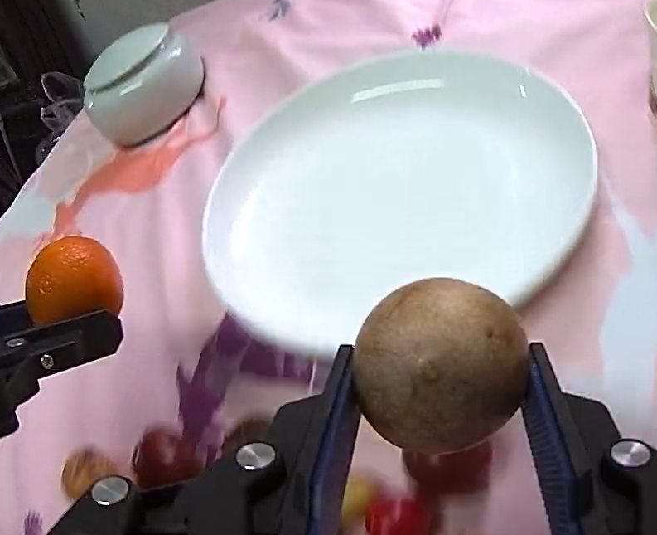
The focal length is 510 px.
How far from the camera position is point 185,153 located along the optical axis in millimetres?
456

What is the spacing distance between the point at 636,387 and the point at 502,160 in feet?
0.566

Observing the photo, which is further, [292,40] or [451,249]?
[292,40]

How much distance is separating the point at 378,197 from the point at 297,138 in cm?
9.4

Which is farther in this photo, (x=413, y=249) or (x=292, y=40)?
(x=292, y=40)

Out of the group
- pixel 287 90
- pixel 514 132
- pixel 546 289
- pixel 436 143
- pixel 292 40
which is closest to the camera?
pixel 546 289

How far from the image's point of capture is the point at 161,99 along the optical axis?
1.582 feet

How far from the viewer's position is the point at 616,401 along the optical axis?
20.9 centimetres

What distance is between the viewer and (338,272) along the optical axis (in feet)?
1.025

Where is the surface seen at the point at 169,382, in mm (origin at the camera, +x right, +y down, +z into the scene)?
(-106, 75, 318)

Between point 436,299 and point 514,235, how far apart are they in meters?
0.193

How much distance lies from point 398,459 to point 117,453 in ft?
0.623

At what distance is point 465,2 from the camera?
43.9cm

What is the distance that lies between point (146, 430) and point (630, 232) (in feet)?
1.053

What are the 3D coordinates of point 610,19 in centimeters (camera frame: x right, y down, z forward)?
(23.6, -21.7, 35.4)

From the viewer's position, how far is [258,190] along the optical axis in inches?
14.72

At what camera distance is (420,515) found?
0.205 m

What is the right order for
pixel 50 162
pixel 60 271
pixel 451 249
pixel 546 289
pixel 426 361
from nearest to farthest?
pixel 426 361, pixel 60 271, pixel 546 289, pixel 451 249, pixel 50 162

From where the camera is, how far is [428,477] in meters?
0.204

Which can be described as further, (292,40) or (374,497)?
(292,40)

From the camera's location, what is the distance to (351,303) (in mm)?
295

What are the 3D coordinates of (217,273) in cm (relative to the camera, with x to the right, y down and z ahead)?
(-6.9, 0.4, 31.0)

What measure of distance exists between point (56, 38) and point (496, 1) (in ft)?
4.617
